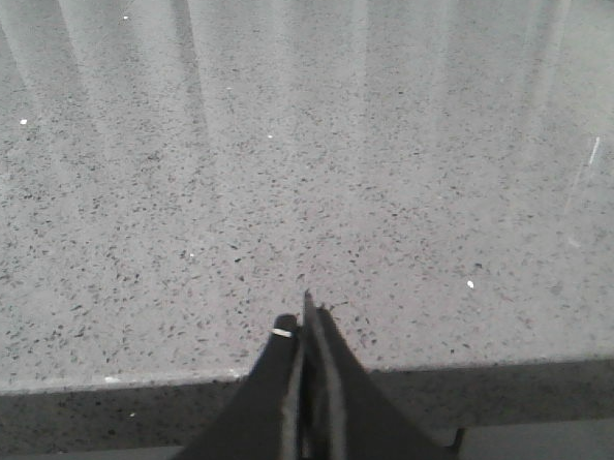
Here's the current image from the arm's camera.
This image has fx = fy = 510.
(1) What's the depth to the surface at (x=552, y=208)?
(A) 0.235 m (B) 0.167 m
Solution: A
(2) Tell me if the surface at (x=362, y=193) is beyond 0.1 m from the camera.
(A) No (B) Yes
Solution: B
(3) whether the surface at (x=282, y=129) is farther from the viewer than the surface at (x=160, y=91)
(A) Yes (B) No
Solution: B
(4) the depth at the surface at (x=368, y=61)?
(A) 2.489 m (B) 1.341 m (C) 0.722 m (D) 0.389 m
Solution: D
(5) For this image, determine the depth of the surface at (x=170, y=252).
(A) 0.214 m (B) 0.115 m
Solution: A
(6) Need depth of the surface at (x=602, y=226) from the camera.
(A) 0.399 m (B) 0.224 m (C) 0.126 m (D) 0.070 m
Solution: B
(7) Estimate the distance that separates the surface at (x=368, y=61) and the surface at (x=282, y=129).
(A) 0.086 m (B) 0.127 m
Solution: B
